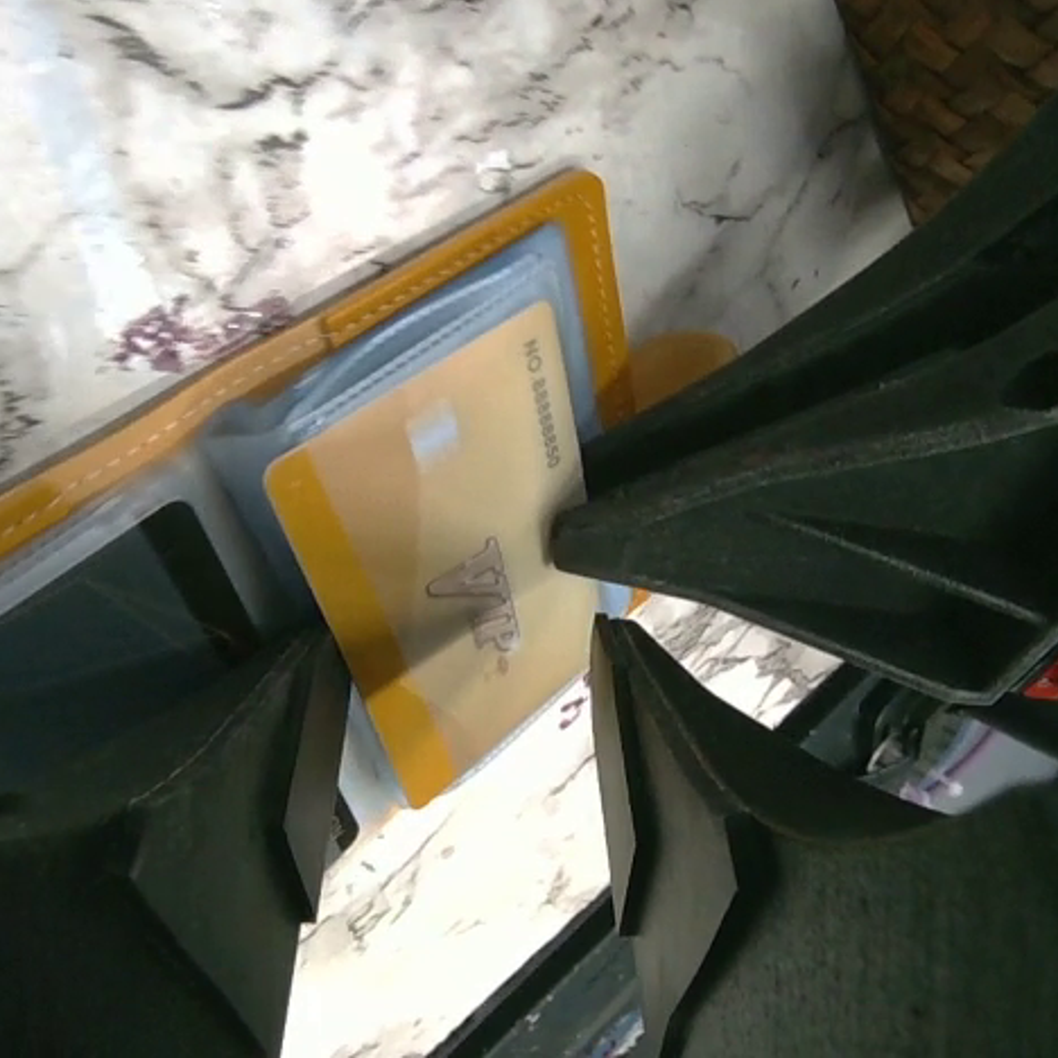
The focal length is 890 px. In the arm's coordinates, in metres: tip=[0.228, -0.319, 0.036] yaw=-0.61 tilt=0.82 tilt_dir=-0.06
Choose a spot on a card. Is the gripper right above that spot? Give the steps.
Card: at (419, 505)
Spot straight below the gripper: (439, 619)
Gap right in the picture: about -0.003 m
Gap up in the picture: about 0.024 m
Picture right, in the arm's axes = (cos(yaw), sin(yaw)) = (cos(-0.61), sin(-0.61)) = (0.820, -0.573)
Picture up, in the arm's axes = (-sin(yaw), cos(yaw)) = (0.573, 0.820)
Move = gap right * picture right + gap up * picture up = -0.003 * (0.820, -0.573) + 0.024 * (0.573, 0.820) = (0.011, 0.021) m
Goal = tip + move = (0.228, -0.319) + (0.011, 0.021) = (0.239, -0.298) m
Distance to move = sqrt(0.011^2 + 0.021^2) = 0.024 m
Lined up (within 0.02 m)? 0.024 >= 0.02, so no
